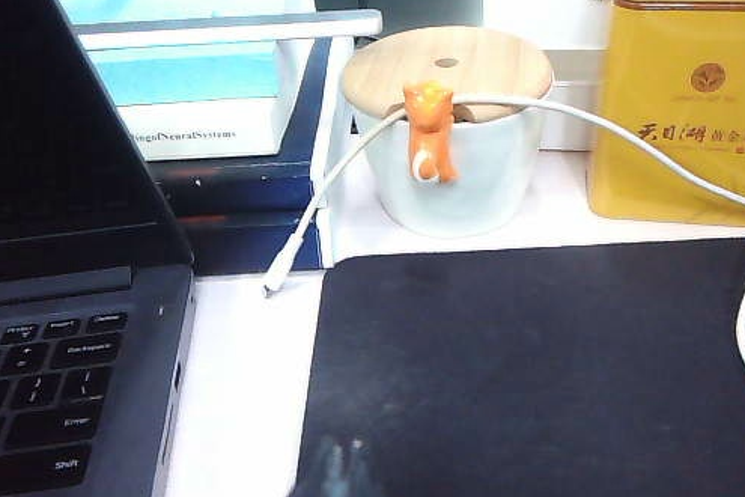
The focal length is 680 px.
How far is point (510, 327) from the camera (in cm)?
29.4
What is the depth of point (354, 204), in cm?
37.7
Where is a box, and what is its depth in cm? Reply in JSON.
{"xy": [714, 3], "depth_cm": 29.0}
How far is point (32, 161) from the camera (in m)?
0.26
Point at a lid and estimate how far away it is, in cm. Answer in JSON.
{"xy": [470, 59], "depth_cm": 34.0}
